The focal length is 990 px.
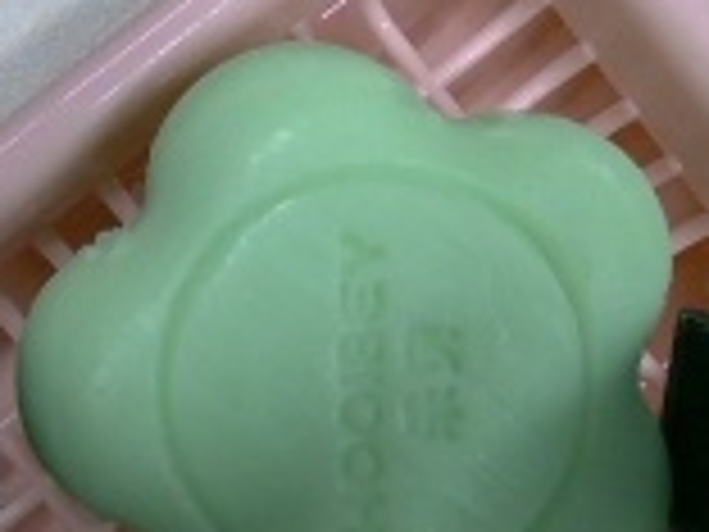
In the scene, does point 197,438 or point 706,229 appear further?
point 706,229

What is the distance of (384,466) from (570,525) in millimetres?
18

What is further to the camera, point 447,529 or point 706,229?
point 706,229

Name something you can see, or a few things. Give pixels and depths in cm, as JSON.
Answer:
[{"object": "green soap", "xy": [347, 388], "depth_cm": 8.8}]

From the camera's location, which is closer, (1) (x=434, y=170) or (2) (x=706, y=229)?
(1) (x=434, y=170)

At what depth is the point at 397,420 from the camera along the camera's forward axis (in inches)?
3.47

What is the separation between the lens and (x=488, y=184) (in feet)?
0.300

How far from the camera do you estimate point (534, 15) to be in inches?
5.04

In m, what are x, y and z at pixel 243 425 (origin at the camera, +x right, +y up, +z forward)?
(-0.010, -0.014, 0.086)

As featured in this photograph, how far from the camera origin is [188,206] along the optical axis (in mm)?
89

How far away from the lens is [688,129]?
124 mm

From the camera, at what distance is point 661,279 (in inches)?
3.27

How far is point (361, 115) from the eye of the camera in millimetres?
91

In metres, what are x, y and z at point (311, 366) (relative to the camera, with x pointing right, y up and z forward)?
(-0.004, -0.009, 0.087)

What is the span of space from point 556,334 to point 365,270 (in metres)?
0.018

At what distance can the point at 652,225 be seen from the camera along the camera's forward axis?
0.284ft
